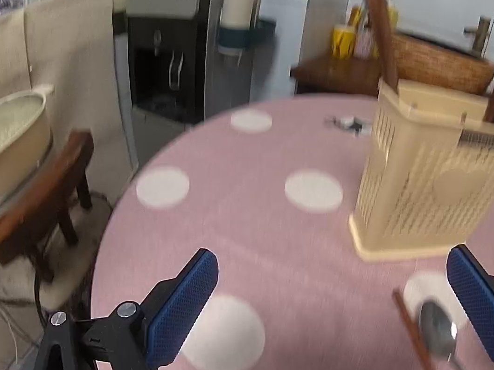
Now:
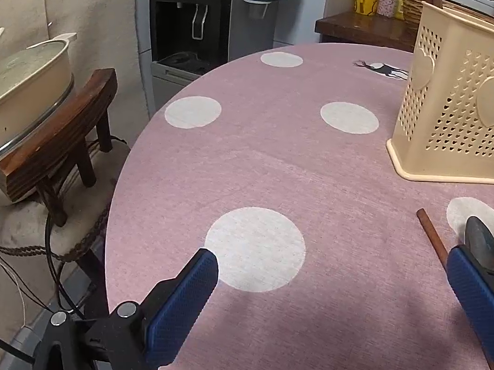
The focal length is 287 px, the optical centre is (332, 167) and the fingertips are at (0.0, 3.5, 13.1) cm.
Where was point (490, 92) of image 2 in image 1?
[448, 178]
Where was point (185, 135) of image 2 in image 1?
[157, 216]
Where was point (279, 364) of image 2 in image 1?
out of view
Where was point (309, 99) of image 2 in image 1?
[276, 170]
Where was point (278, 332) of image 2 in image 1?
out of view
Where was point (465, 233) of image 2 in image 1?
[421, 314]
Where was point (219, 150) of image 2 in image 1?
[188, 234]
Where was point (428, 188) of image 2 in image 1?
[387, 268]
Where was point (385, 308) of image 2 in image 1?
out of view
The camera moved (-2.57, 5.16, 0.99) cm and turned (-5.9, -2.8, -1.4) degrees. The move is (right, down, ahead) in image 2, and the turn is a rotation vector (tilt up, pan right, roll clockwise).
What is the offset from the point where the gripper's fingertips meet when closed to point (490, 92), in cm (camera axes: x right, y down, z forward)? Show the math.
Same point in image 1: (448, 178)
Lens distortion: too large to triangulate
Estimated depth ≈ 20.4 cm
Right of the camera ≈ 13.1 cm
Down from the camera ≈ -6.2 cm
Offset = (right, down, depth) − fingertips = (13.1, -6.2, 20.4) − (0.0, 3.5, 13.1) = (13.1, -9.7, 7.3) cm
Between the fingers? no
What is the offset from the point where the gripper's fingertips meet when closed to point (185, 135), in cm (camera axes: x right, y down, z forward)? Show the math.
Same point in image 1: (157, 216)
Lens distortion: too large to triangulate
Estimated depth ≈ 26.3 cm
Right of the camera ≈ -14.9 cm
Down from the camera ≈ -3.3 cm
Offset = (right, down, depth) − fingertips = (-14.9, -3.3, 26.3) − (0.0, 3.5, 13.1) = (-14.9, -6.8, 13.2) cm
Between the fingers? no
